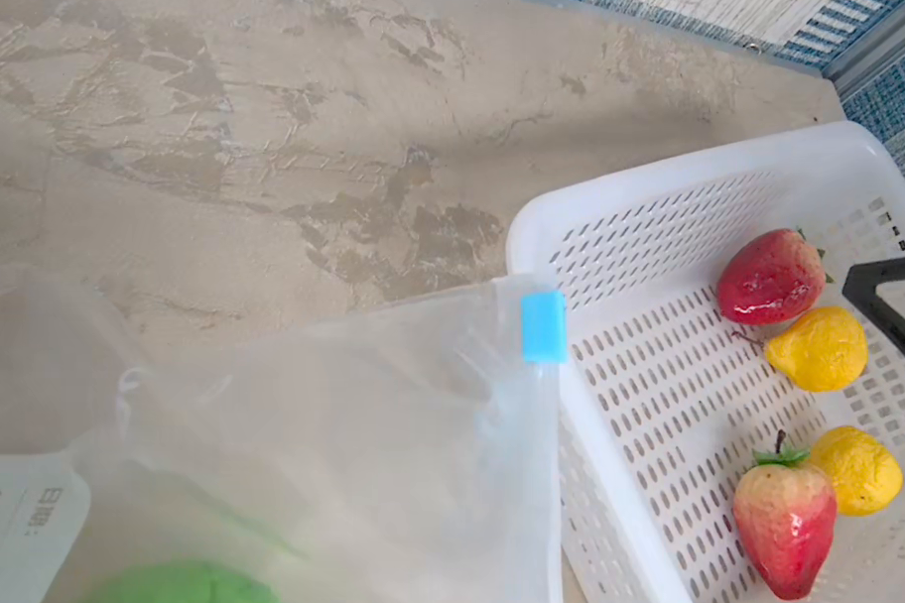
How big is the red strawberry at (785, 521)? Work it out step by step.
Physical size ≈ 6.4 cm
Edge pixels: (753, 565), (822, 471)
Size in pixels = √((822 - 753)² + (565 - 471)²) = 117 px
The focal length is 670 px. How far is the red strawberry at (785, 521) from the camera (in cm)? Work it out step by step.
Depth = focal length × physical size / size in pixels = 670 × 6.4 / 117 = 36.6 cm
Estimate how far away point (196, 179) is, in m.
0.329
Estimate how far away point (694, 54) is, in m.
0.589
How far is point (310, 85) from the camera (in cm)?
38.1
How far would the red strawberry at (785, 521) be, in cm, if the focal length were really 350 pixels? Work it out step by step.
Depth = focal length × physical size / size in pixels = 350 × 6.4 / 117 = 19.1 cm
